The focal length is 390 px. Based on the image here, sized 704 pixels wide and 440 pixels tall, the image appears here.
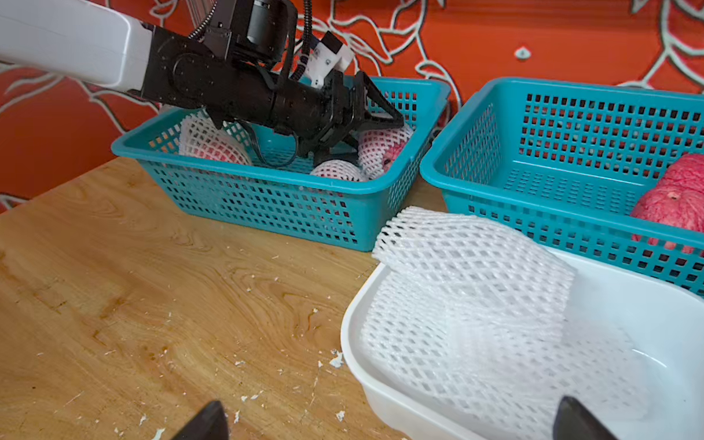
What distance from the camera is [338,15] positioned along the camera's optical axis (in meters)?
0.630

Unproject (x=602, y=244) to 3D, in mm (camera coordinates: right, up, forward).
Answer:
(197, -17, 286)

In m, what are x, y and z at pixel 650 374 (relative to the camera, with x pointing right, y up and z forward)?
(0.223, -0.108, 0.274)

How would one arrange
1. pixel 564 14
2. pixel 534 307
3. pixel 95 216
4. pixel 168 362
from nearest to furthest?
pixel 534 307
pixel 168 362
pixel 564 14
pixel 95 216

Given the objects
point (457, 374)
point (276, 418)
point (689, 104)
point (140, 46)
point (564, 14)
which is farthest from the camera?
point (564, 14)

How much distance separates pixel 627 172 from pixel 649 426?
304mm

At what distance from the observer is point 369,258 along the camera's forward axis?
1.403ft

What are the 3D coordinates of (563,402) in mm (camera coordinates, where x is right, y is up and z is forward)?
(51, -41, 91)

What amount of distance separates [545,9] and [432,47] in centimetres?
16.6

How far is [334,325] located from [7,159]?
1.958ft

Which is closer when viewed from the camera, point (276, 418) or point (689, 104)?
point (276, 418)

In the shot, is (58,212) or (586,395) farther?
(58,212)

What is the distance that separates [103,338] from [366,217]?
0.265 metres

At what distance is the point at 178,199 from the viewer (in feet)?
1.670

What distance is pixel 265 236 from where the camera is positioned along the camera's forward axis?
1.576 feet

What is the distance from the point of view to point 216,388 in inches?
13.18

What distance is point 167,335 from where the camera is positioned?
38.6cm

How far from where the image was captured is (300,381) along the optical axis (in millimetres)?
327

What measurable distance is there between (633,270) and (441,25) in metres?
0.400

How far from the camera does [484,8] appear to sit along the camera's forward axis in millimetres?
489

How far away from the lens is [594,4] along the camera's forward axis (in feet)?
1.356

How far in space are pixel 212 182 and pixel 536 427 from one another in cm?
37.1

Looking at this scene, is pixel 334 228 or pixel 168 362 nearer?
pixel 168 362
